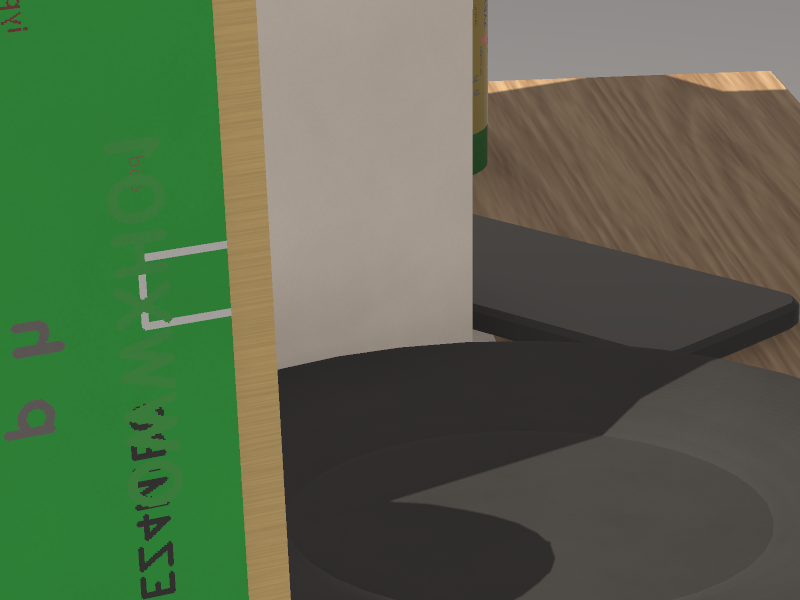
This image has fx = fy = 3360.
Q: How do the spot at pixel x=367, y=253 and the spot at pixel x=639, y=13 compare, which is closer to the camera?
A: The spot at pixel x=367, y=253
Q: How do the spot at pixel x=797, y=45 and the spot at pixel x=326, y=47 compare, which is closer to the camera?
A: The spot at pixel x=326, y=47
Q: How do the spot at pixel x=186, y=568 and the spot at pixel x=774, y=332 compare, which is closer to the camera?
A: The spot at pixel x=186, y=568
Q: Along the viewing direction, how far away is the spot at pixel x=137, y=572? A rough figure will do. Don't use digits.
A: Twenty-five inches
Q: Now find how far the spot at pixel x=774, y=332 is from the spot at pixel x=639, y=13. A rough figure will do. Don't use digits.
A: One hundred sixty-eight inches
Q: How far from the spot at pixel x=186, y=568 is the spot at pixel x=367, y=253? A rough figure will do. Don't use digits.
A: Fourteen inches
